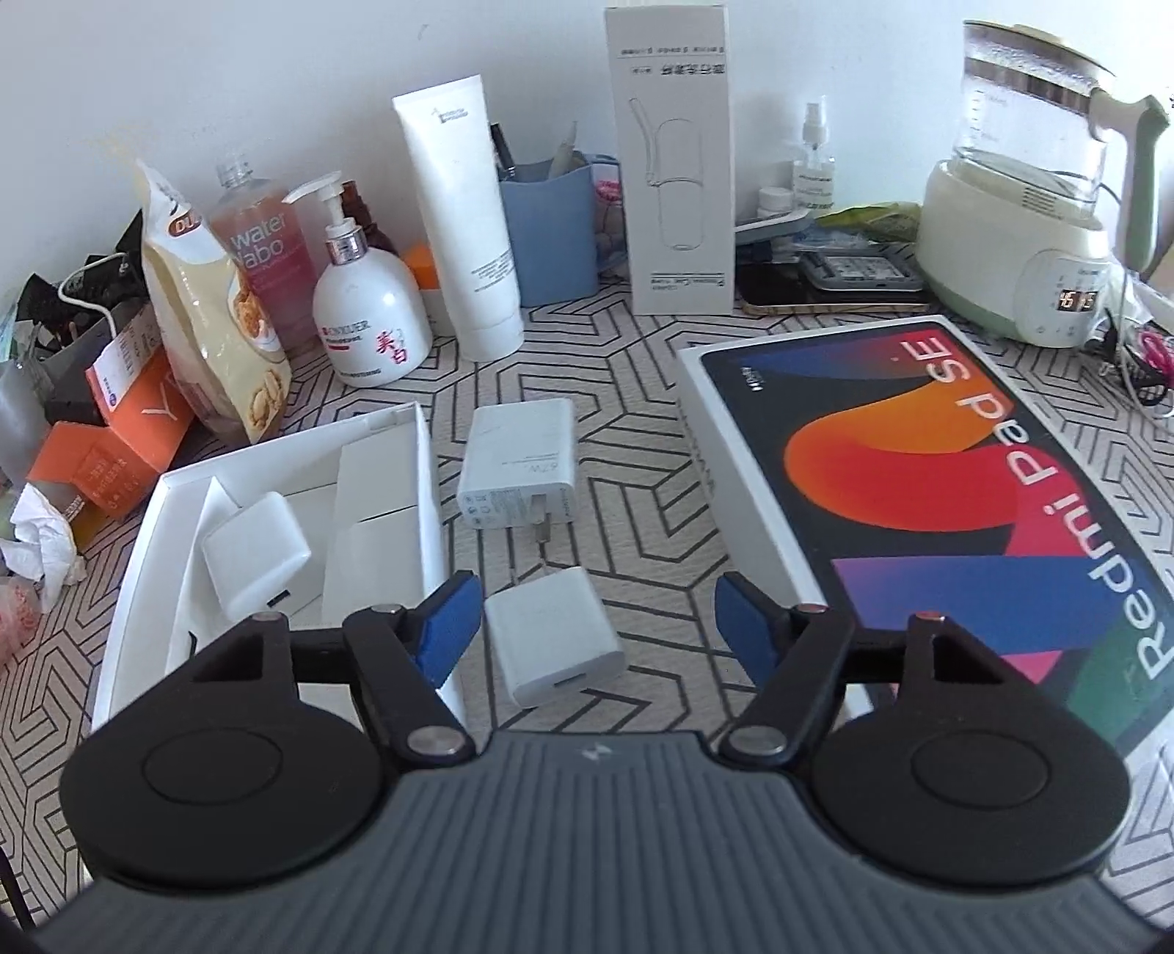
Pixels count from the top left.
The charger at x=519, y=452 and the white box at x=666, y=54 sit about 9.6 inches from each other.
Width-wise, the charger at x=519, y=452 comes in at 2.1 inches.
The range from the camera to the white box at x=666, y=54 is 10.0 inches.
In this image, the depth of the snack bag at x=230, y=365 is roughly 10.3 inches.
